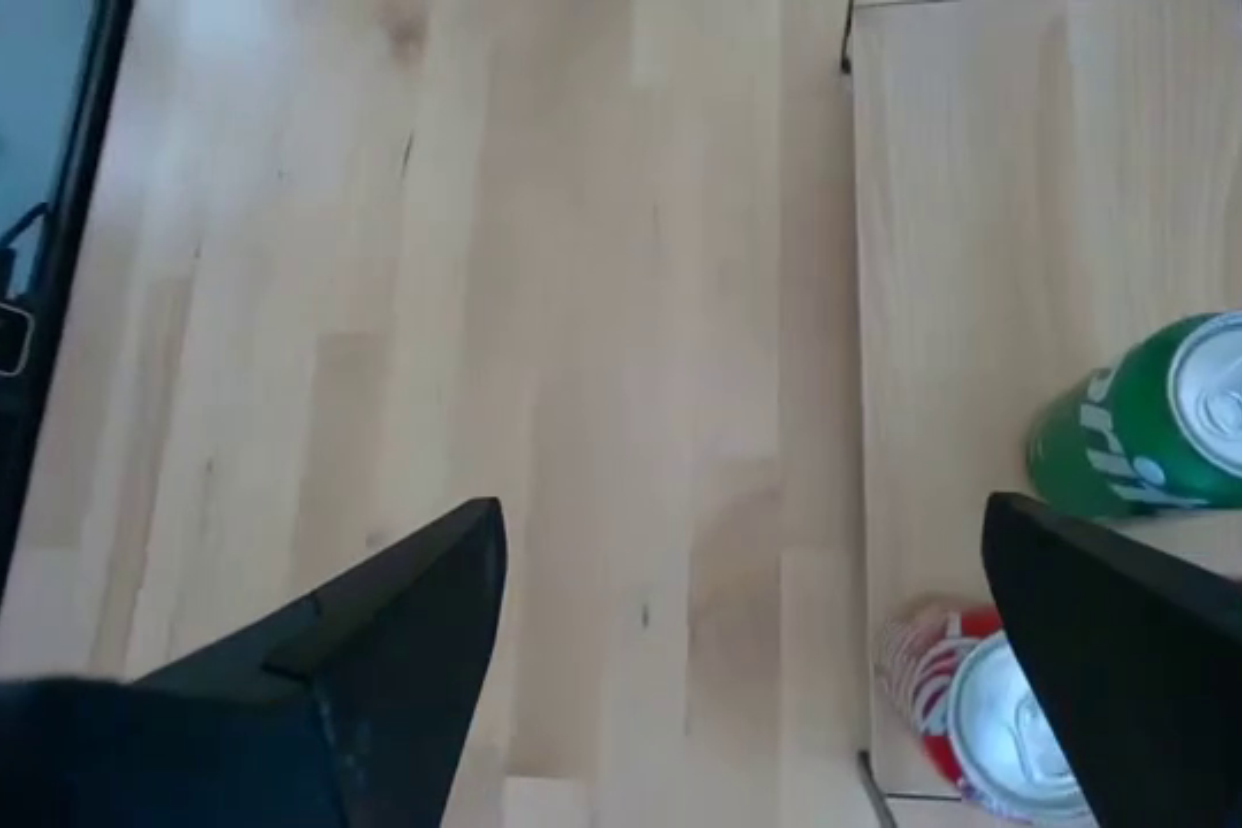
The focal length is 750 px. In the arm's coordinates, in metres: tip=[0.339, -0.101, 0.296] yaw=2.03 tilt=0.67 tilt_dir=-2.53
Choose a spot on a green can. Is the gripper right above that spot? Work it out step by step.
Green can: pixel (1222, 417)
Where the gripper would land: (752, 615)
Gap right in the image ≈ 0.147 m
Gap up in the image ≈ 0.052 m
Image right, in the arm's axes = (cos(yaw), sin(yaw)) = (cos(2.03), sin(2.03)) = (-0.443, 0.896)
Image up, in the arm's axes = (-sin(yaw), cos(yaw)) = (-0.896, -0.443)
Move = gap right · image right + gap up · image up = 0.147 · (-0.443, 0.896) + 0.052 · (-0.896, -0.443) = (-0.112, 0.109) m
Target = tip + move = (0.339, -0.101) + (-0.112, 0.109) = (0.227, 0.008) m
Distance to move = √((-0.112)² + 0.109²) = 0.156 m
Lined up (within 0.02 m)? 0.156 ≥ 0.02, so no
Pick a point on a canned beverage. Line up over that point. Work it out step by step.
Canned beverage: pixel (951, 677)
Where the gripper would land: (752, 615)
Gap right in the image ≈ 0.060 m
Gap up in the image ≈ -0.024 m
Image right, in the arm's axes = (cos(yaw), sin(yaw)) = (cos(2.03), sin(2.03)) = (-0.443, 0.896)
Image up, in the arm's axes = (-sin(yaw), cos(yaw)) = (-0.896, -0.443)
Move = gap right · image right + gap up · image up = 0.060 · (-0.443, 0.896) + (-0.024) · (-0.896, -0.443) = (-0.005, 0.064) m
Target = tip + move = (0.339, -0.101) + (-0.005, 0.064) = (0.334, -0.037) m
Distance to move = √((-0.005)² + 0.064²) = 0.064 m
Lined up before moving (within 0.02 m)? 0.064 ≥ 0.02, so no
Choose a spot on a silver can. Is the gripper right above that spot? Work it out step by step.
Silver can: pixel (1006, 748)
Where the gripper would land: (752, 615)
Gap right in the image ≈ 0.074 m
Gap up in the image ≈ -0.043 m
Image right, in the arm's axes = (cos(yaw), sin(yaw)) = (cos(2.03), sin(2.03)) = (-0.443, 0.896)
Image up, in the arm's axes = (-sin(yaw), cos(yaw)) = (-0.896, -0.443)
Move = gap right · image right + gap up · image up = 0.074 · (-0.443, 0.896) + (-0.043) · (-0.896, -0.443) = (0.006, 0.085) m
Target = tip + move = (0.339, -0.101) + (0.006, 0.085) = (0.345, -0.016) m
Distance to move = √(0.006² + 0.085²) = 0.085 m
Lined up (within 0.02 m)? 0.085 ≥ 0.02, so no
